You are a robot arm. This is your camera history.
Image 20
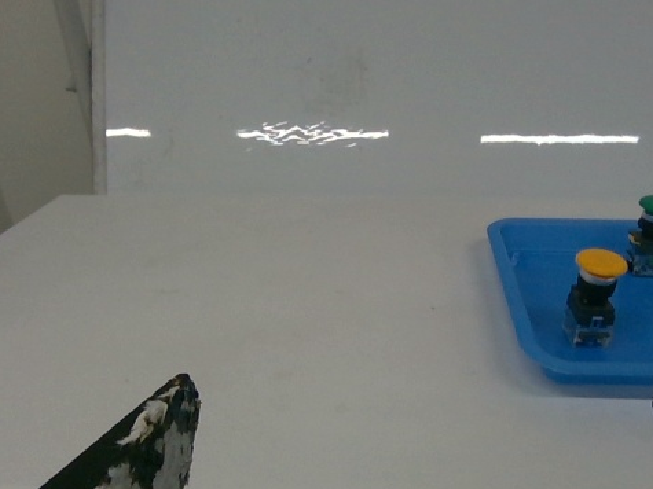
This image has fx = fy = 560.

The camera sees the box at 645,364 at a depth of 37.4 cm.
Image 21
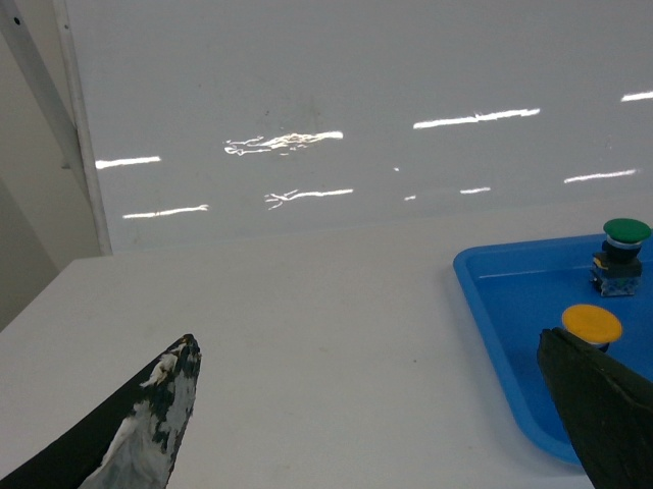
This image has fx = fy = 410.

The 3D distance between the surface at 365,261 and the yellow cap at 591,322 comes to 29.7 cm.
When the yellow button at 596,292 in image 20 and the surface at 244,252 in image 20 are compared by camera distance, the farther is the surface at 244,252 in image 20.
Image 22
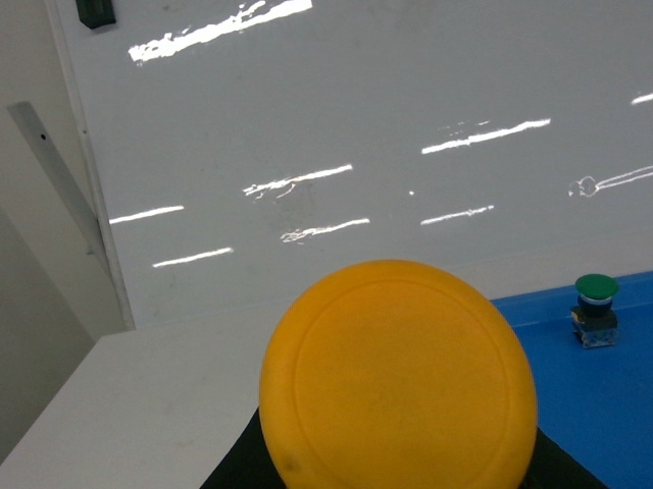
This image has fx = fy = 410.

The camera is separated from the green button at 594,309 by 41.8 cm.
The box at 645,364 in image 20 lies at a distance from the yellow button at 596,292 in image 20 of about 6.6 cm.
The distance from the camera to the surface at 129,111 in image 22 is 71.2 cm.
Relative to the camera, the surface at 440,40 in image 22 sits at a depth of 63.8 cm.
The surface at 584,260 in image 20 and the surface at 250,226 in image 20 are 41.9 cm apart.
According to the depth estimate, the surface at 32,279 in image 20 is 61.2 cm from the camera.
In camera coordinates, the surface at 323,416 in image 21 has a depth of 36.2 cm.
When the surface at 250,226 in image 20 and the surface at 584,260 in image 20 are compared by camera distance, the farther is the surface at 250,226 in image 20.
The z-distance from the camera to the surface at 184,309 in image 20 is 54.1 cm.
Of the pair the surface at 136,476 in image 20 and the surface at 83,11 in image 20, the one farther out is the surface at 83,11 in image 20.
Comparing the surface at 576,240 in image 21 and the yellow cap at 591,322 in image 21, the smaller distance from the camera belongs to the yellow cap at 591,322 in image 21.
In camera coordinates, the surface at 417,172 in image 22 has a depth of 66.4 cm.
